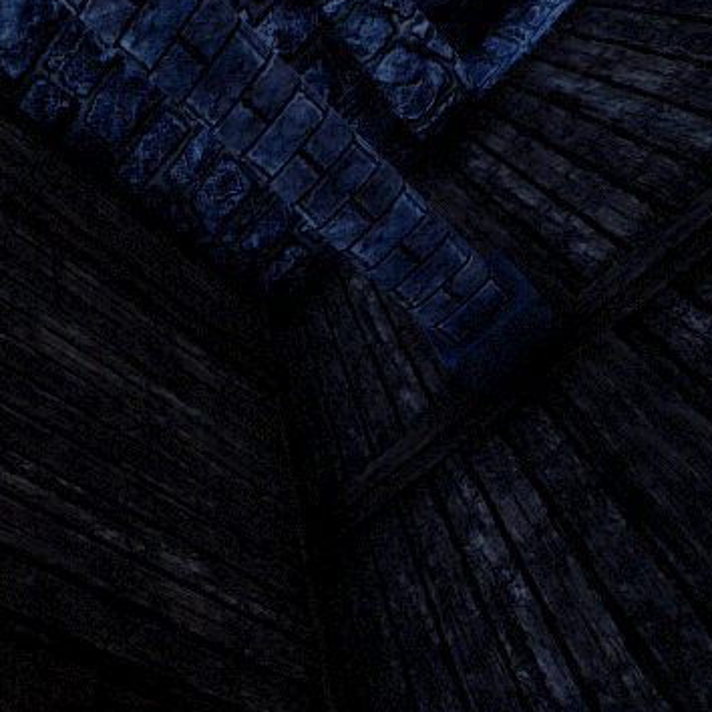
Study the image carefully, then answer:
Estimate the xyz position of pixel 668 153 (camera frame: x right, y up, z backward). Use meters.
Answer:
(1.51, 0.99, -3.69)

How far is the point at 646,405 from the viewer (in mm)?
2831

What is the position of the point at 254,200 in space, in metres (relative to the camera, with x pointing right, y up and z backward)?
(-0.91, 1.31, -5.52)

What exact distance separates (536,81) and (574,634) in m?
4.00

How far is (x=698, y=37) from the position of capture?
13.4 ft

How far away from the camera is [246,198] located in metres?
5.50

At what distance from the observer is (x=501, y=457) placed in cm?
321

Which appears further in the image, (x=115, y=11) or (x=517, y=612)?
(x=517, y=612)

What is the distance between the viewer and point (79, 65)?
4.71 m

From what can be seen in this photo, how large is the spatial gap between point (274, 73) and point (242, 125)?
22 centimetres

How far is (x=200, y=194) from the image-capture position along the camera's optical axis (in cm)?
539

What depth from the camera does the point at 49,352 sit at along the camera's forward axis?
2.86 meters

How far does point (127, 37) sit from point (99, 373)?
1517mm

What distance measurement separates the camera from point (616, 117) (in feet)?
13.7

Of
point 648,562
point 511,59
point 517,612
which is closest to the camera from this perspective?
point 648,562

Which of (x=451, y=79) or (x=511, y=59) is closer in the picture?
(x=451, y=79)

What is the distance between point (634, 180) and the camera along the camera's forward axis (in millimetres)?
3730

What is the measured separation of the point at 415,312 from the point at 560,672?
1.63 metres

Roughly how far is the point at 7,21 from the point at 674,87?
4314 mm

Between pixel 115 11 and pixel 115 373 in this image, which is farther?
pixel 115 373

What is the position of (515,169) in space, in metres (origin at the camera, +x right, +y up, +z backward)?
(0.99, 1.20, -4.63)

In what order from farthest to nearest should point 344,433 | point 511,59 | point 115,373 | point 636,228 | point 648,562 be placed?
point 511,59, point 344,433, point 636,228, point 115,373, point 648,562

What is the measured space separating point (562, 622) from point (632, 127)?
2.78 metres
